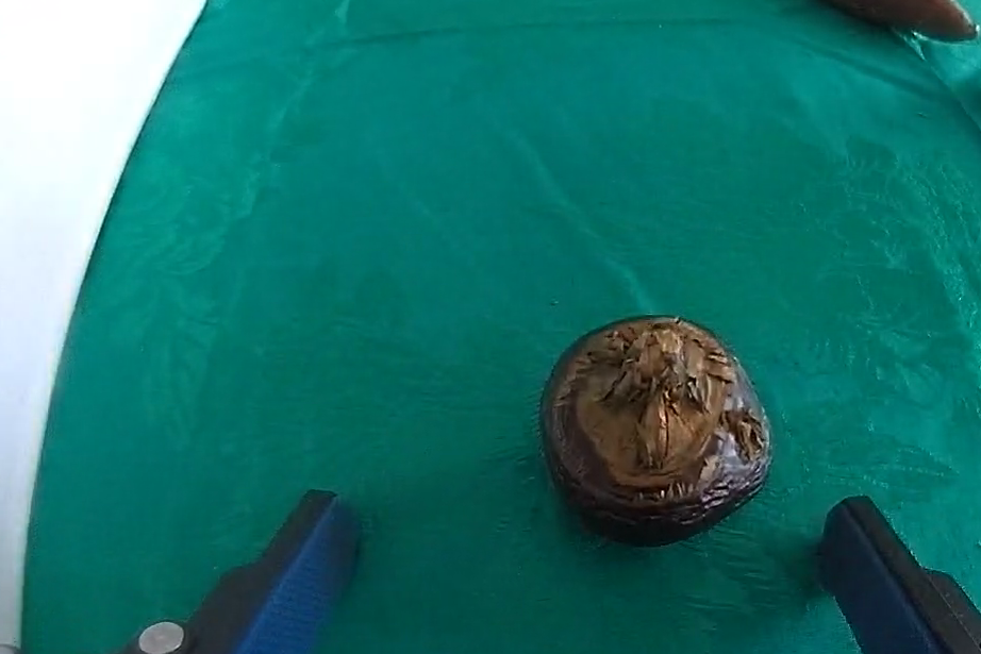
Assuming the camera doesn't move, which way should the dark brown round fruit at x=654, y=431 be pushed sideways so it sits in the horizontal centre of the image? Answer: left
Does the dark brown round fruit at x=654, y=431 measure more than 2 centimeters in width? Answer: yes
